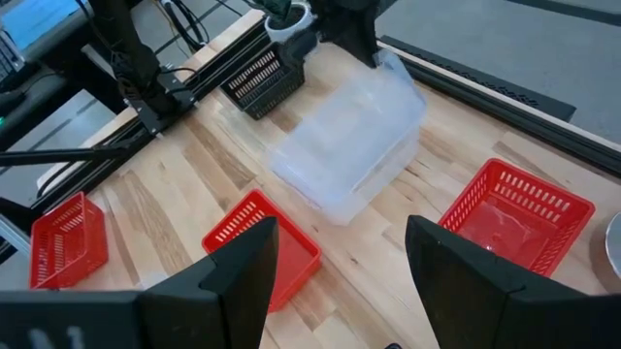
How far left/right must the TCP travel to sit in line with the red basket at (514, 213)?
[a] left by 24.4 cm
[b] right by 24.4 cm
b

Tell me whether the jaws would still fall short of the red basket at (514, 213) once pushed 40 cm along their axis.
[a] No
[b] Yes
a

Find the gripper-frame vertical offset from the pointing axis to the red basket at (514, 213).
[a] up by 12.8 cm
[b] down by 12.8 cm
b

